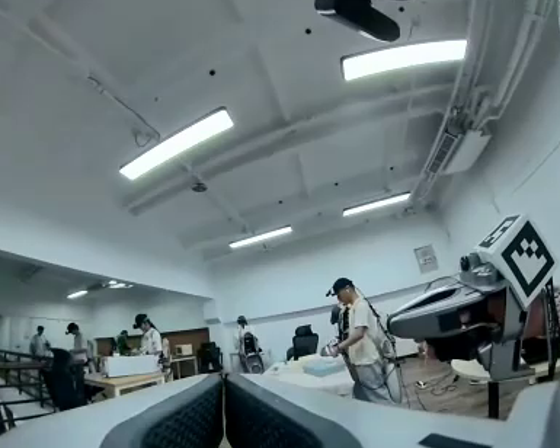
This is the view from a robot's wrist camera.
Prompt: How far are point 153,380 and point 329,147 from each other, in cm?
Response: 427.0

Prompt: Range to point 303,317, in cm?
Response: 486.4

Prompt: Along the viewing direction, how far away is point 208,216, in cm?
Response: 440.4

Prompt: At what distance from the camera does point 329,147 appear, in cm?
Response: 363.3

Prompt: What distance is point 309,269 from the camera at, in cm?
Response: 528.1

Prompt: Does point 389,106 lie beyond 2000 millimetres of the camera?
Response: yes

